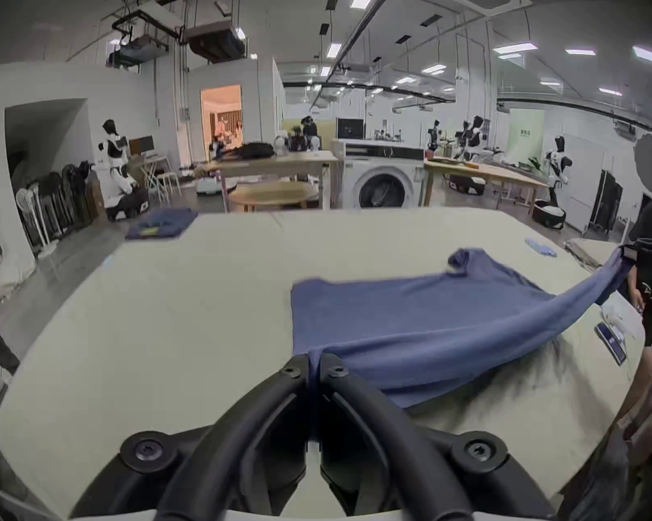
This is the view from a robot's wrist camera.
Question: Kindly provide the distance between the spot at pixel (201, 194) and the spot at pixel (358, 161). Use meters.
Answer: 3.19 meters

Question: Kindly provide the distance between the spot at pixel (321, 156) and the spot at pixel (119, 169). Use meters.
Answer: 3.11 meters

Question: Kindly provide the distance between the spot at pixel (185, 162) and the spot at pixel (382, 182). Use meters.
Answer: 5.55 meters

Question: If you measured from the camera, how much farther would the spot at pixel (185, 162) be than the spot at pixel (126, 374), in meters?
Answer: 4.59 meters

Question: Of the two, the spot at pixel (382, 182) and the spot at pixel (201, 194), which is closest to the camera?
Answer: the spot at pixel (382, 182)

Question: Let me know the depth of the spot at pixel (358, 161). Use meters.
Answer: 1.41 meters

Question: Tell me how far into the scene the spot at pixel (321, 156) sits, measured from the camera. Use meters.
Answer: 1.55 meters

